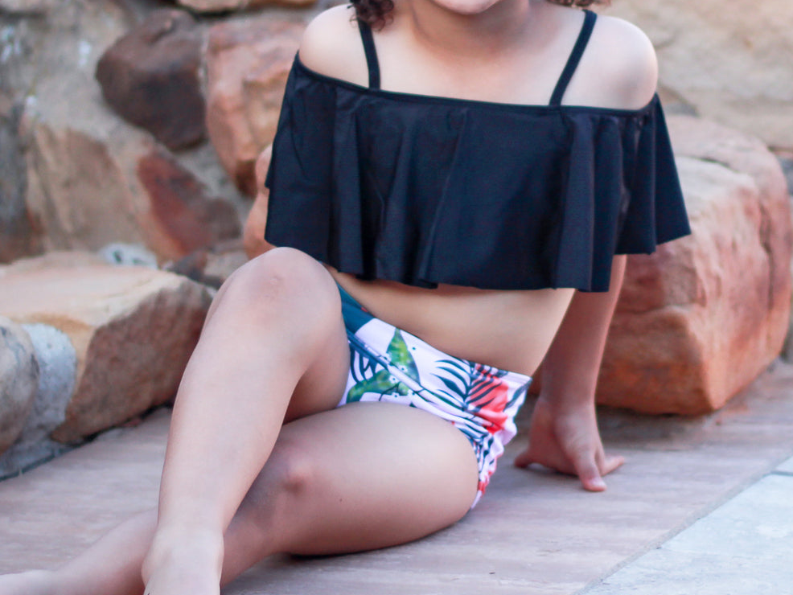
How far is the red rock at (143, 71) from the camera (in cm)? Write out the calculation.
Opposite edges: (172, 8), (172, 150)
True size: about 30.4 cm
Apparent size = 150 - 8 = 142 px
Focal length: about 1320 px
Depth = focal length * true size / apparent size = 1320 * 30.4 / 142 = 282.6 cm
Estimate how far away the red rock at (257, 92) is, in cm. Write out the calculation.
Opposite edges: (291, 12), (241, 192)
True size: about 37.8 cm
Apparent size = sqrt((291 - 241)^2 + (192 - 12)^2) = 187 px
Depth = focal length * true size / apparent size = 1320 * 37.8 / 187 = 266.8 cm
